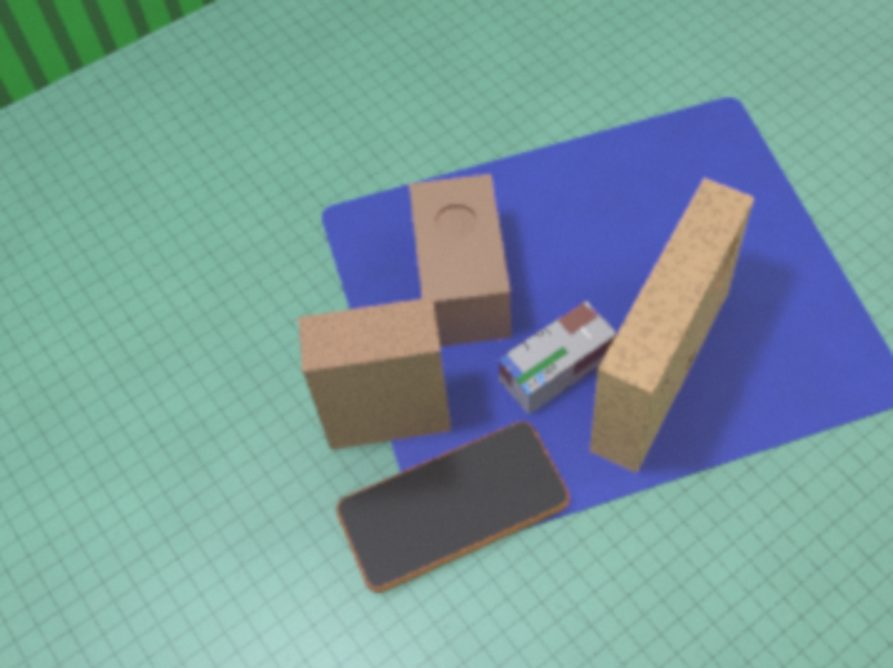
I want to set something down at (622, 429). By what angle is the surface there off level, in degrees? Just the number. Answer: 90
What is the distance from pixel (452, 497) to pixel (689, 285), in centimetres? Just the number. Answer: 20.3
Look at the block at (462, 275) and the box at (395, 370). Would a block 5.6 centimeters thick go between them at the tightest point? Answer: no
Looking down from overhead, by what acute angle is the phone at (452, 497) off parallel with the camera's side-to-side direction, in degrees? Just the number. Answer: 24
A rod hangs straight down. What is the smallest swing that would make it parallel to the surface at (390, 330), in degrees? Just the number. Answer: 90
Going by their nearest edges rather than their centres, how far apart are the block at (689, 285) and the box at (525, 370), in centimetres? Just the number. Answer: 1.6
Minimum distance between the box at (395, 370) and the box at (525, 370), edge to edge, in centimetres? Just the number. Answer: 3.8
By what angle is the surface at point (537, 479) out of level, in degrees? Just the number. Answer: 0
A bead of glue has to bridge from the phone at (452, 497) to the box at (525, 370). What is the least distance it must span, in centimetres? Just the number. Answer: 0.8
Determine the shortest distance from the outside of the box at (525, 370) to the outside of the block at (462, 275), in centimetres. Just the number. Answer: 2.2
